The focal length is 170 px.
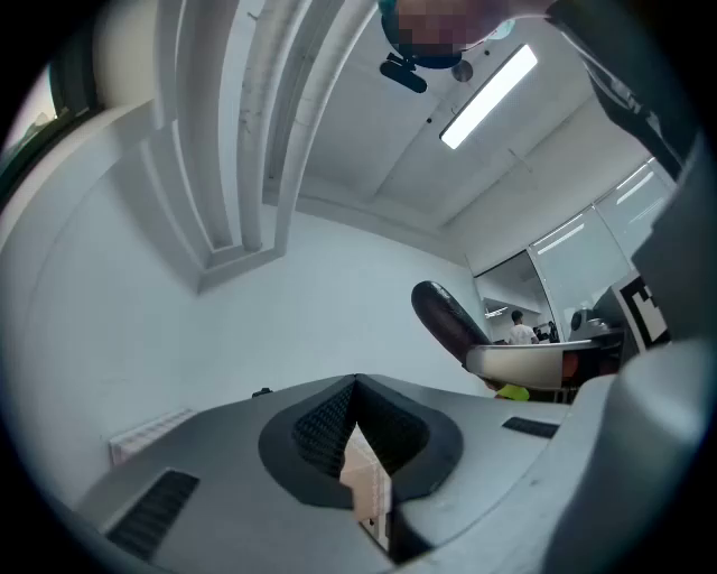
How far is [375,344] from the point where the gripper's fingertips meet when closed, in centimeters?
95.6

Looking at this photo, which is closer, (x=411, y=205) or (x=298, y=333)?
(x=298, y=333)

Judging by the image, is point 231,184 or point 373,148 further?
point 373,148

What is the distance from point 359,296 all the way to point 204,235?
3.317 ft

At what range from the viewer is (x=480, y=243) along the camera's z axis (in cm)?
172.9

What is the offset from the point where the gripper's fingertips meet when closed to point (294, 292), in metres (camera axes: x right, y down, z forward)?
(-0.372, -0.024, 0.800)

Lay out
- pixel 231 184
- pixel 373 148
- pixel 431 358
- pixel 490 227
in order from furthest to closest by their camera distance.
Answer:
pixel 490 227 → pixel 373 148 → pixel 431 358 → pixel 231 184

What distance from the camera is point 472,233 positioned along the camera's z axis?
1.860 m

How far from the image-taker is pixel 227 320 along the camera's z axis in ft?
2.496

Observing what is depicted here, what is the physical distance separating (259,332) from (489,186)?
3.410m

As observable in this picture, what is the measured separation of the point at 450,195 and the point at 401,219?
2.689ft

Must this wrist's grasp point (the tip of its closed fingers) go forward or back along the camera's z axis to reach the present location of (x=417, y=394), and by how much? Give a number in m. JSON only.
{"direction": "back", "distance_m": 0.033}

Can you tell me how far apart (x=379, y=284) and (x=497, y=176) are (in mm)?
2662

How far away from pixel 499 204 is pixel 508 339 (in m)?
2.019

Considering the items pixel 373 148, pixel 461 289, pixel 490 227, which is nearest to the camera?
pixel 461 289

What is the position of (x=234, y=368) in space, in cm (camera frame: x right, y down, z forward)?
(-65.7, 43.1, 72.3)

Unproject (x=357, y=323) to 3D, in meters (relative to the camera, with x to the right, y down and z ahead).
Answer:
(-0.008, 0.221, 1.001)

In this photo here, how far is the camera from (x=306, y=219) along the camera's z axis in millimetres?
1019

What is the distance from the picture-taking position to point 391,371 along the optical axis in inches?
39.78

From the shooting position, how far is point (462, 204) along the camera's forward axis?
2.032m

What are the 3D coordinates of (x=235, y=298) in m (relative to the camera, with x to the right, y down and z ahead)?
(-0.667, 0.065, 0.795)

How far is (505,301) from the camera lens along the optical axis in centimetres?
166.5

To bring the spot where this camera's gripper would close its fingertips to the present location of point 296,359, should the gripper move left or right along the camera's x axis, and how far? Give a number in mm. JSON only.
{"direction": "left", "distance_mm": 348}

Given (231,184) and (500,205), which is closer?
(231,184)

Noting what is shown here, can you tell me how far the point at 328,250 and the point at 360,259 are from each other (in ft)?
0.690

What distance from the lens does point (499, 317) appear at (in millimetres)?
1552

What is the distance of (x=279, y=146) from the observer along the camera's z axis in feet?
4.025
